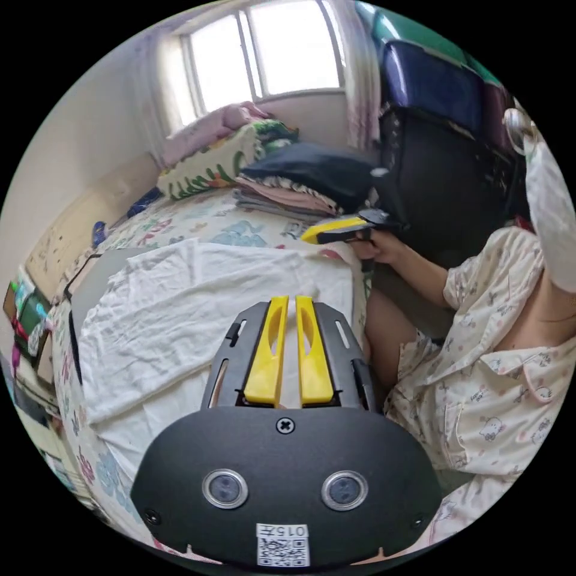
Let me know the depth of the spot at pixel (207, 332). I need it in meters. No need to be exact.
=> It's 0.26 meters away.
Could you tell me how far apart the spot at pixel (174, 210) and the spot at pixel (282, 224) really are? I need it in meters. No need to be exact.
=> I get 0.91 meters.
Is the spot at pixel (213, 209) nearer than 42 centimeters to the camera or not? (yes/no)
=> no
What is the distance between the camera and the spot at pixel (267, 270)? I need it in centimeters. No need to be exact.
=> The depth is 32 centimeters.
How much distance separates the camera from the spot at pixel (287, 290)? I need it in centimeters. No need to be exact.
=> Approximately 29 centimeters.
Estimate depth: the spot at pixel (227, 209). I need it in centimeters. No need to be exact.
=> I'd estimate 65 centimeters.
